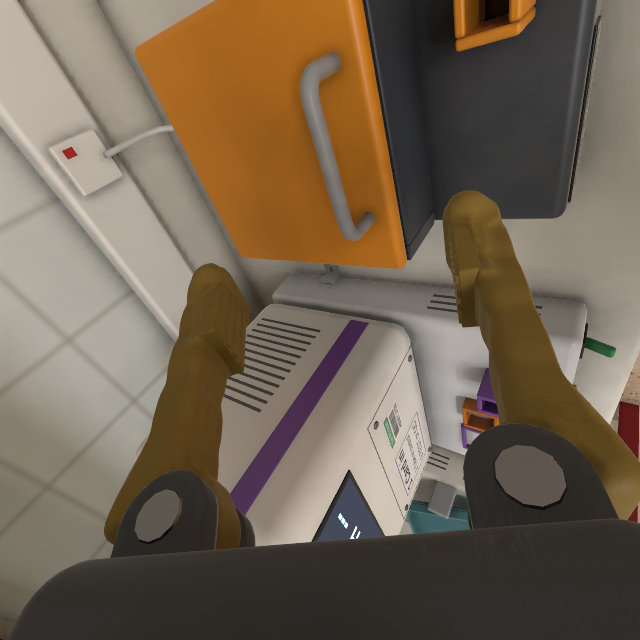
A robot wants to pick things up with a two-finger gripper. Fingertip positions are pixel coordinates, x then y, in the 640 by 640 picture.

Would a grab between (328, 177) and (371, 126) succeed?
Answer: Yes

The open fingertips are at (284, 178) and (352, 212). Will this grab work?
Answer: No

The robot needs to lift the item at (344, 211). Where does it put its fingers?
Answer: [[321, 176], [378, 101]]

